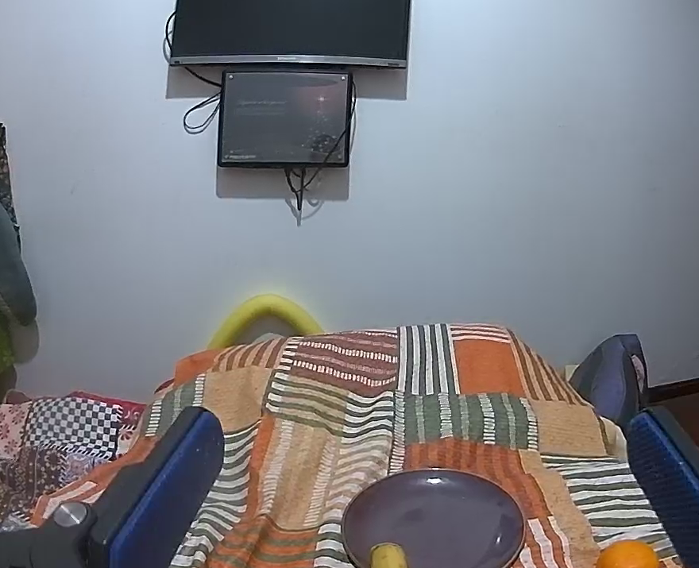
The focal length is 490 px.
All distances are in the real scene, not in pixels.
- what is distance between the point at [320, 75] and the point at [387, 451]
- About 3.5 feet.
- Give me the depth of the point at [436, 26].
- About 4.5 feet.
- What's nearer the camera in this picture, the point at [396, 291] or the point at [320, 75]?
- The point at [320, 75].
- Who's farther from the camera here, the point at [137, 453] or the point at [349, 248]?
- The point at [349, 248].
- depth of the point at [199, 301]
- About 4.9 feet.
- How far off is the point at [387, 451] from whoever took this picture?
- About 2.0 feet.
